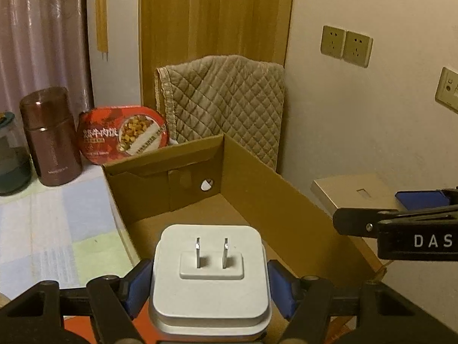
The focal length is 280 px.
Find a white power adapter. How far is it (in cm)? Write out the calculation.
Pixel: (210, 282)
Opposite edges: (152, 279), (268, 282)
Size in the image = √((268 - 152)² + (282 - 279)²) = 116 px
True size ≈ 5.4 cm
Distance from the camera = focal length × true size / size in the image = 280 × 5.4 / 116 = 13.0 cm
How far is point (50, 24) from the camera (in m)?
1.01
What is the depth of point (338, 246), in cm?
31.3
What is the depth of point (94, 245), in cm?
43.4
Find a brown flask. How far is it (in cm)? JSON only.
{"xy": [50, 138], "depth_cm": 49.3}
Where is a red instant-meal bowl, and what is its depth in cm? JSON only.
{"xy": [122, 134], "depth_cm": 58.8}
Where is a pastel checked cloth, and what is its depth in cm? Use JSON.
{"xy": [30, 236], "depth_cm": 43.1}
